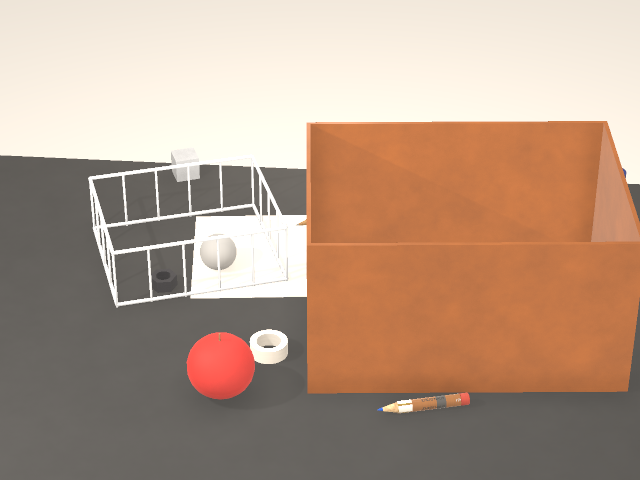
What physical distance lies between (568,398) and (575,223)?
0.316m

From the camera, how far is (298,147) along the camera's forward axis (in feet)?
12.556

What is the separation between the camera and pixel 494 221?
2.261 m

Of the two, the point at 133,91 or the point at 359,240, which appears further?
the point at 133,91

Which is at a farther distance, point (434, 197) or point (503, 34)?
point (503, 34)

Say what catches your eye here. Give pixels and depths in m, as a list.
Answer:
- nut (163, 280): 2.228 m
- ball (211, 252): 2.248 m

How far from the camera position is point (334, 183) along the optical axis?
222.6cm

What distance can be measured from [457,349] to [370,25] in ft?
8.096

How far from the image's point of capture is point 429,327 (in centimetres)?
199.5

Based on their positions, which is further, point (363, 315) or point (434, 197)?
point (434, 197)

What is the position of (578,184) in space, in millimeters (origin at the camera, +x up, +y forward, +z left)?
(75, 2230, -351)

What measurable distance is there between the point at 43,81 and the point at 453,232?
2.071m

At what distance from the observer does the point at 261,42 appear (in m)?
4.292

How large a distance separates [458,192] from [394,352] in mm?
315

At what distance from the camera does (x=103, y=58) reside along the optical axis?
4.214 metres

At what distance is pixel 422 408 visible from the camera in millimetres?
2013

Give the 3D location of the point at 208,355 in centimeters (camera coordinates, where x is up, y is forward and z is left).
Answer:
(-14.0, 199.7, 13.6)

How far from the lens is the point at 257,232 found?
86.61 inches
